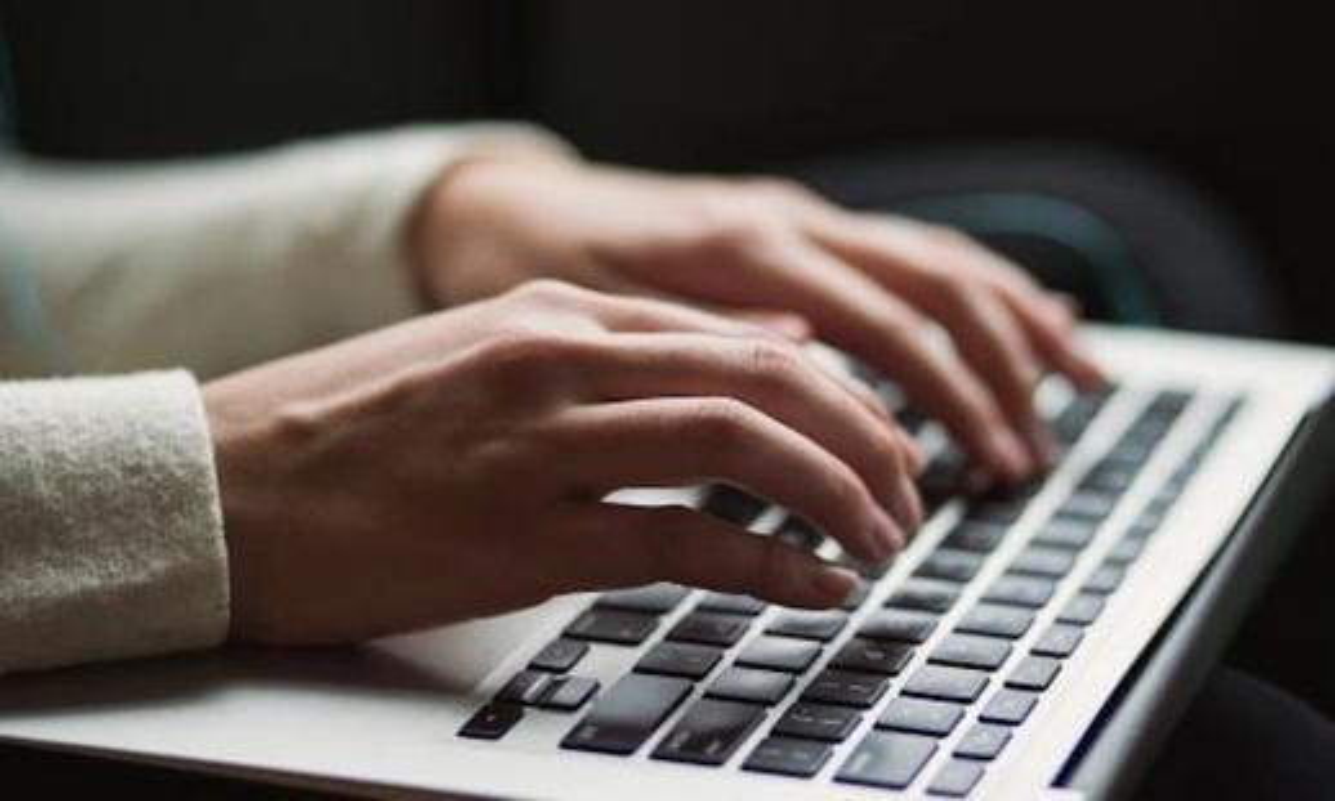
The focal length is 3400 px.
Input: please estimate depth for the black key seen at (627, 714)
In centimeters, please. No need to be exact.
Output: The black key seen at (627, 714) sits about 71cm away.
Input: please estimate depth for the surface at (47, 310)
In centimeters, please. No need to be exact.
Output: The surface at (47, 310) sits about 102cm away.
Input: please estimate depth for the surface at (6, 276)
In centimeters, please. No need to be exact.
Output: The surface at (6, 276) sits about 103cm away.
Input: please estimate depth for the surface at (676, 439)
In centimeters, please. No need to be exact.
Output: The surface at (676, 439) sits about 74cm away.
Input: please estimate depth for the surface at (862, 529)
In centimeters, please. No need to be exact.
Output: The surface at (862, 529) sits about 75cm away.
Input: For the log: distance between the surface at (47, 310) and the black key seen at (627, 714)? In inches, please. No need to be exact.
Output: Somewhere around 15in.
